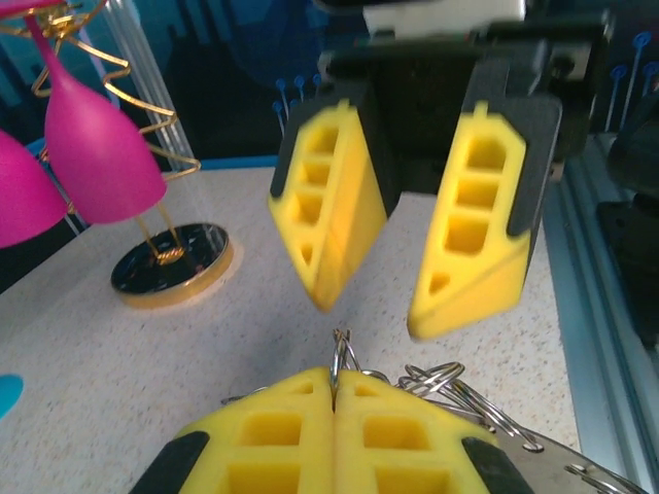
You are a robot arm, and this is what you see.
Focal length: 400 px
Relative to the camera, pixel (536, 45) sits at a depth of 0.115 meters.
Going straight from pixel (600, 121) to pixel (130, 281) covers 0.693 meters.
In this photo, of pixel (69, 131) and pixel (95, 341), the more distant one is pixel (95, 341).
Between pixel (350, 238) and pixel (600, 121), the greater distance from the camera belongs to pixel (600, 121).
The distance from pixel (536, 45) to pixel (350, 238) is 0.080 meters.
The photo places pixel (130, 281) at a depth of 0.488 meters.
